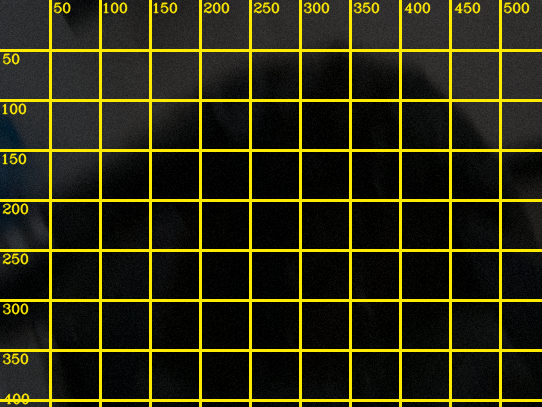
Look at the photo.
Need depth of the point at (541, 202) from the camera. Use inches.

Approximately 19.4 inches.

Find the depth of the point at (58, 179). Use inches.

Approximately 25.4 inches.

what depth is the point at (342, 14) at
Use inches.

Approximately 17.2 inches.

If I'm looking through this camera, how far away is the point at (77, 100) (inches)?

Approximately 21.7 inches.

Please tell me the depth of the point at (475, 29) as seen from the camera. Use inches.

Approximately 16.8 inches.

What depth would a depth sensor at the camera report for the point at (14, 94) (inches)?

Approximately 22.0 inches.

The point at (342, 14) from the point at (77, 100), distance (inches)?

Approximately 17.3 inches.

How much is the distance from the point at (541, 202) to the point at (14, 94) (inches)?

Approximately 34.2 inches.

